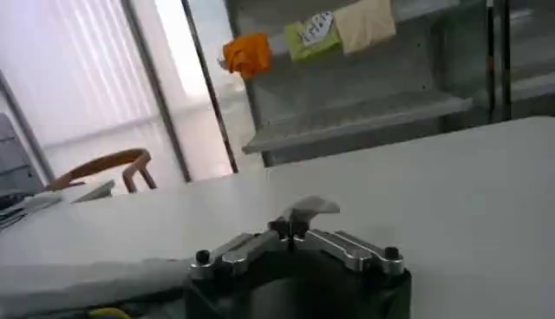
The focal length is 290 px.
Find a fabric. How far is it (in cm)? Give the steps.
Location: (365, 22)
Endpoints: (338, 31), (392, 16)
Apparent span = sqrt((392 - 338)^2 + (31 - 16)^2) = 56 px
Actual span: about 18.8 cm
Distance from the camera = focal length * actual span / apparent span = 290 * 18.8 / 56 = 97.4 cm
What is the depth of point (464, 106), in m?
1.038
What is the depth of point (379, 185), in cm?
44.4
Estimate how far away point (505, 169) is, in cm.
39.1
